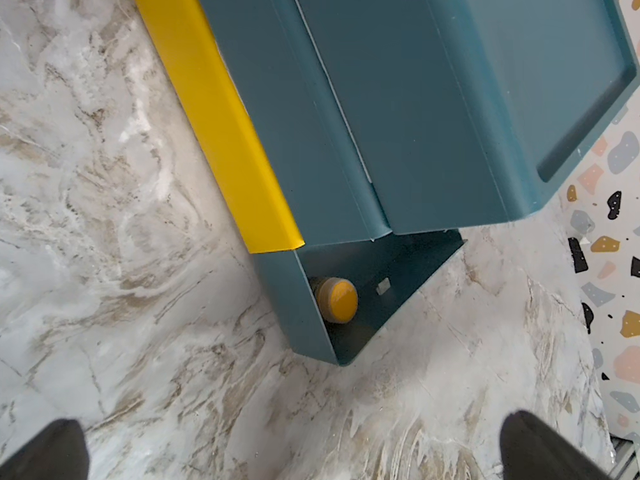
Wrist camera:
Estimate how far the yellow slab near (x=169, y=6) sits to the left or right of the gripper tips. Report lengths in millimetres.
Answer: left by 81
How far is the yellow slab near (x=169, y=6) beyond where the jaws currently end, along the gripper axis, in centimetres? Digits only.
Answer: 24.1
